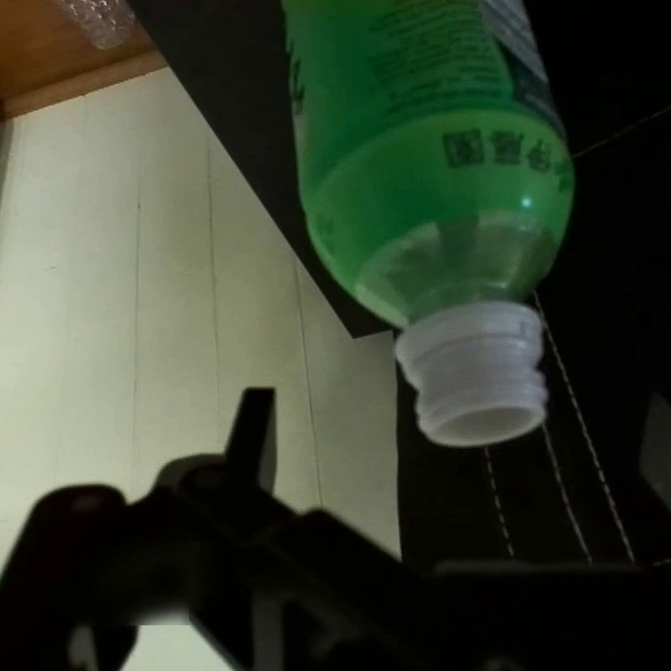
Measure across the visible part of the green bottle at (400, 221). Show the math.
True size: about 5.9 cm
Edge pixels: (308, 230), (571, 205)
Apparent size = sqrt((571 - 308)^2 + (230 - 205)^2) = 264 px
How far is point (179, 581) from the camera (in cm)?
11.5
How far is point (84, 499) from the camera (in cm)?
10.5
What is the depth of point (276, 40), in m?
0.291
